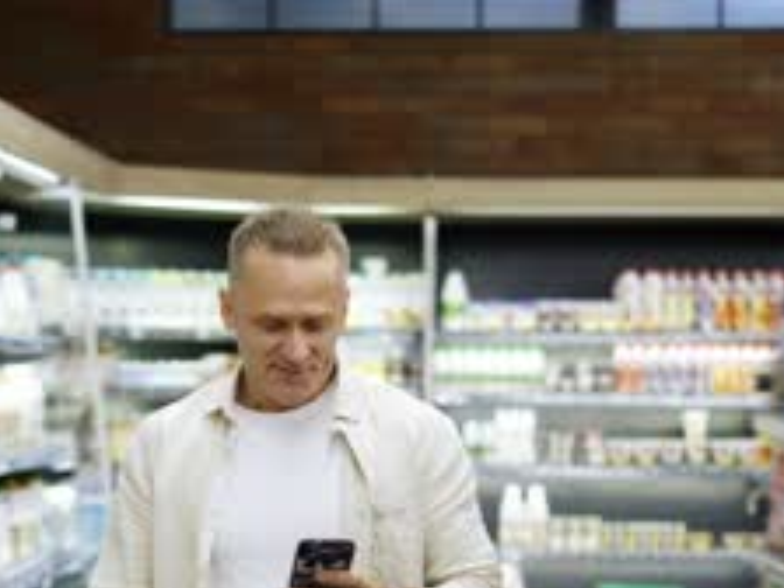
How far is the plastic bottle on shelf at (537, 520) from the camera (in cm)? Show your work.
Opposite edges: (538, 483), (538, 549)
Real size ~ 28.0 cm
Apparent size = 549 - 483 = 66 px
Focal length ~ 1890 px
Depth = focal length * real size / apparent size = 1890 * 28.0 / 66 = 801.8 cm
